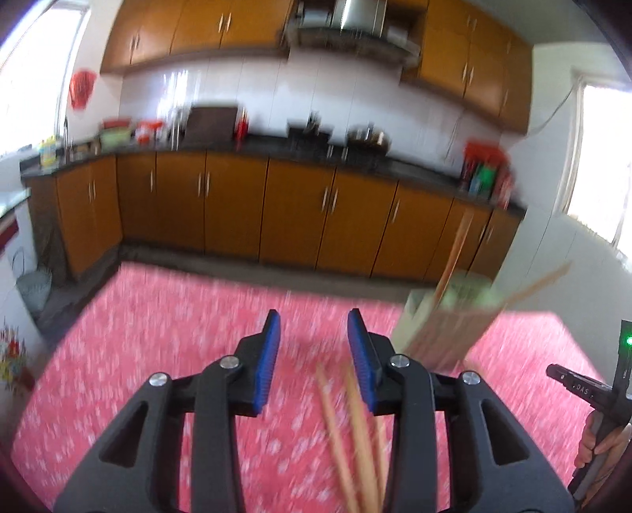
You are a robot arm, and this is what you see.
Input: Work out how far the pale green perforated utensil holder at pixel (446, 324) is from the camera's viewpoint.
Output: 9.8in.
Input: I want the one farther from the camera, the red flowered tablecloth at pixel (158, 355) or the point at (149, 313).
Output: The point at (149, 313).
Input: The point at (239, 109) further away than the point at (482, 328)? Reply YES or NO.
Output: YES.
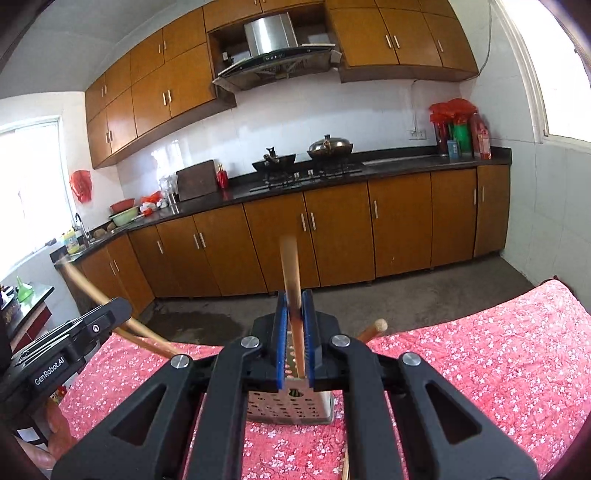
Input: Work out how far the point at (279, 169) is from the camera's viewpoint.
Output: 57.9in.
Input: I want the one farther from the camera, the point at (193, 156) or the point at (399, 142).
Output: The point at (193, 156).
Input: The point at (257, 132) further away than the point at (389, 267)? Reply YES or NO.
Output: YES.
